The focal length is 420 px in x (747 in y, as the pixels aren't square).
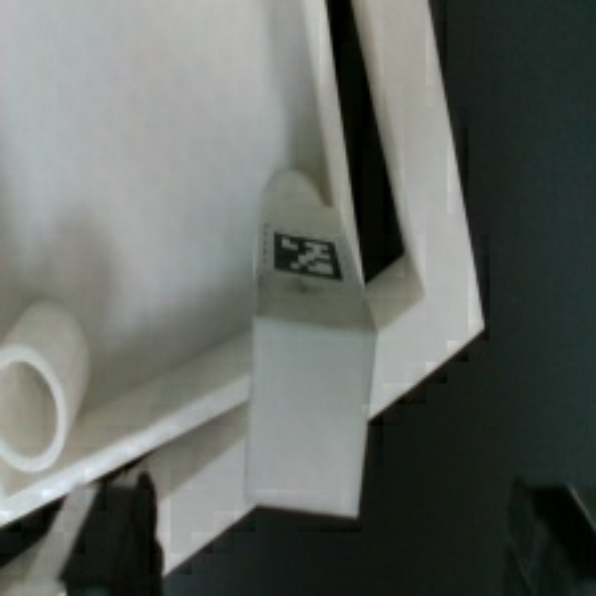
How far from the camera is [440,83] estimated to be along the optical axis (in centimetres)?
15.2

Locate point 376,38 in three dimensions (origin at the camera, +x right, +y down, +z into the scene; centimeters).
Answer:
(2.6, -5.0, 14.8)

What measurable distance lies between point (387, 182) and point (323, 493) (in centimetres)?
10.2

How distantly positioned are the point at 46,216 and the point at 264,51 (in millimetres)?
100

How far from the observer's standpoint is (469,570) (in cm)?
23.6

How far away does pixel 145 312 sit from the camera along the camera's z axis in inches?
7.49

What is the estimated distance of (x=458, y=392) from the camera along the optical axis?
21.2 centimetres

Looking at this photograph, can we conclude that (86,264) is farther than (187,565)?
No

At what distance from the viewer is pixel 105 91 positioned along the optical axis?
17.0 centimetres

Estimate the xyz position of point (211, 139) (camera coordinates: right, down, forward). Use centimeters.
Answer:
(-3.8, -3.6, 17.6)

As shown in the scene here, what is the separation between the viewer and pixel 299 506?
0.363 ft

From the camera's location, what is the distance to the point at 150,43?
16.7cm

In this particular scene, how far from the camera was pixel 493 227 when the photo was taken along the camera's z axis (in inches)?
7.68

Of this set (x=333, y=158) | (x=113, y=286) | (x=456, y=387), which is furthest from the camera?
(x=456, y=387)

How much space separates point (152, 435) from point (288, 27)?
0.110 meters

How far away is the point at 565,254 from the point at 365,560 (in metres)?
0.133

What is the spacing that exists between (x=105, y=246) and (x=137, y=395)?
40 millimetres

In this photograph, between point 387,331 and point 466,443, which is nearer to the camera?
point 387,331

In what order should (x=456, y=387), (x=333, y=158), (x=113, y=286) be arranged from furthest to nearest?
(x=456, y=387)
(x=113, y=286)
(x=333, y=158)

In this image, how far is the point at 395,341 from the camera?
0.173m

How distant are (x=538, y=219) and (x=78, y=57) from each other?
203 millimetres

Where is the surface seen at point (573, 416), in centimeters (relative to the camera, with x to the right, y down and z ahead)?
(14.1, 3.6, 21.9)

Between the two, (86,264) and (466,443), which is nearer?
(86,264)
